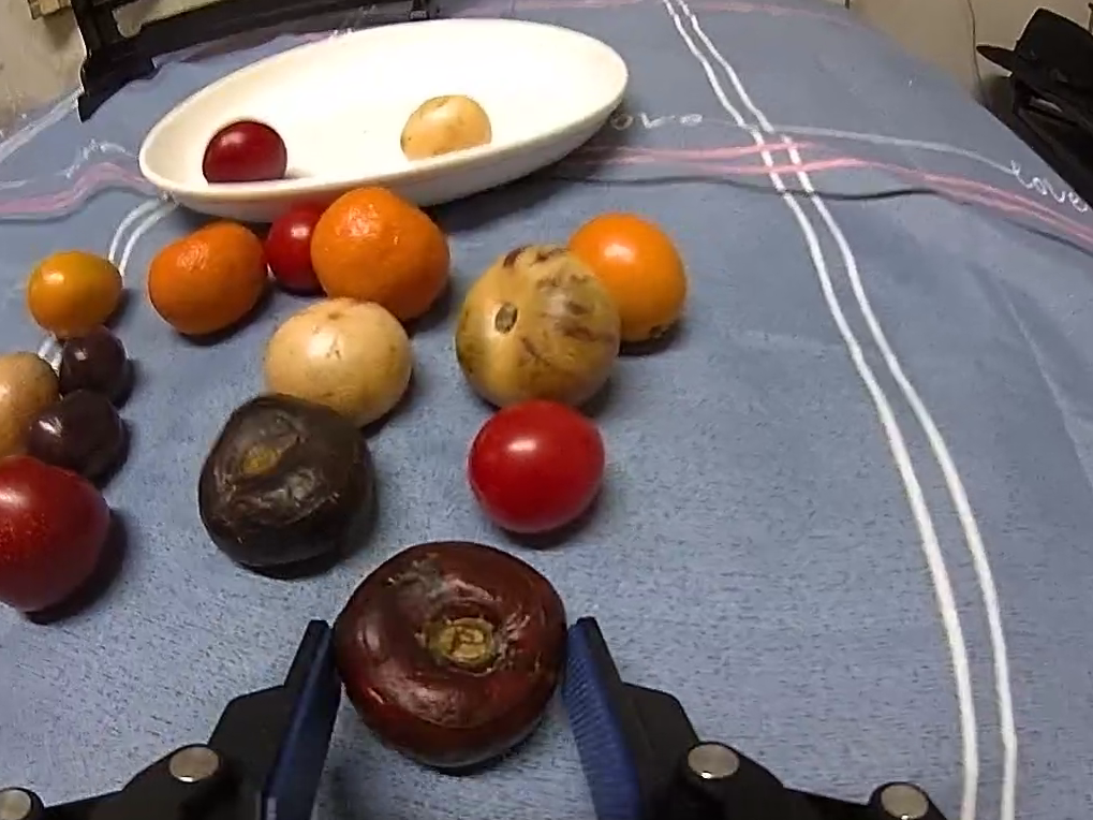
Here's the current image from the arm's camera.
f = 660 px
Q: To be at the tomato at (x=533, y=465), must the dark red fruit at (x=248, y=150) go farther from the camera or closer to it?
A: closer
Q: In the photo, is the dark red fruit at (x=248, y=150) right or left of the tomato at (x=533, y=465)?
A: left
Q: Is the tomato at (x=533, y=465) more than 50 millimeters wide from edge to edge?
A: no
Q: To get to the tomato at (x=533, y=465), does the dark red fruit at (x=248, y=150) need to travel up or down in the frame?
A: down
Q: Direction in the image for moving the tomato at (x=533, y=465) to the orange at (x=379, y=247)? Answer up or down.
A: up
Q: Which horizontal direction should the orange at (x=379, y=247) be moved so that it is in the centre of the image, not off to one side?
A: right
